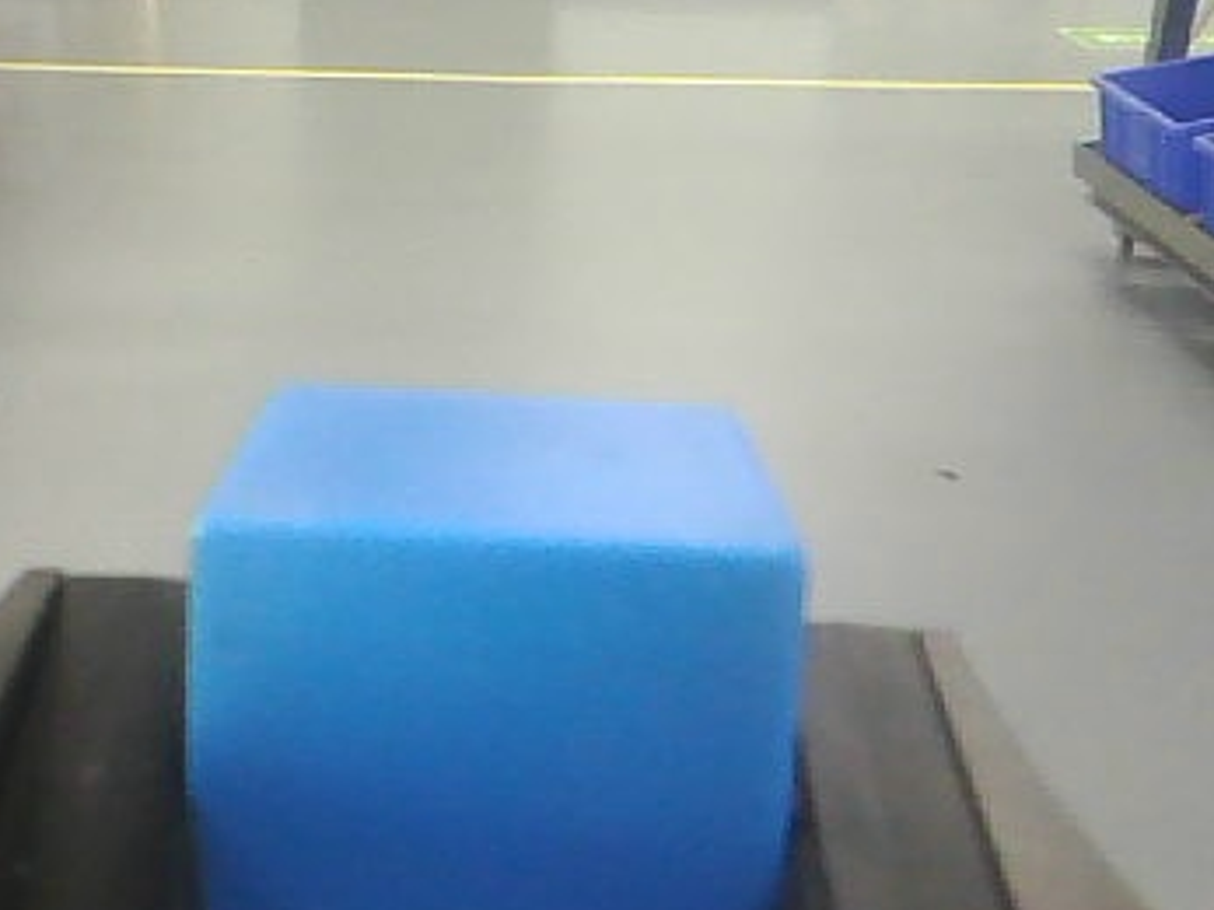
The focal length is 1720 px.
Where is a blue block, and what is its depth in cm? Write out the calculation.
Location: (495, 638)
Edges: (192, 725), (792, 757)
Size in pixels = √((792 - 192)² + (757 - 725)²) = 601 px
Physical size ≈ 3.2 cm
Distance from the camera = focal length × physical size / size in pixels = 1720 × 3.2 / 601 = 9.2 cm
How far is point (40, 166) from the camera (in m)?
3.56
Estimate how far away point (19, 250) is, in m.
3.12
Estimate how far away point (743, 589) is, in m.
0.09
